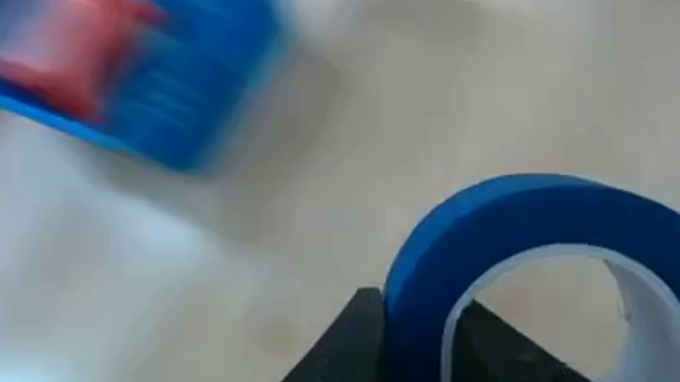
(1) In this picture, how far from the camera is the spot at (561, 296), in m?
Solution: 0.184 m
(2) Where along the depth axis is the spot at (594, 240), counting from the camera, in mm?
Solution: 94 mm
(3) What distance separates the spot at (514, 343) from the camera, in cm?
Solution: 8.1 cm
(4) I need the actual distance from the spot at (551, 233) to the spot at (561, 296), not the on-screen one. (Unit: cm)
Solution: 10.0 cm
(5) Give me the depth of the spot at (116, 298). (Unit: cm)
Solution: 26.0 cm
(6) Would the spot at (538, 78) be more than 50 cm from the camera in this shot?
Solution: no
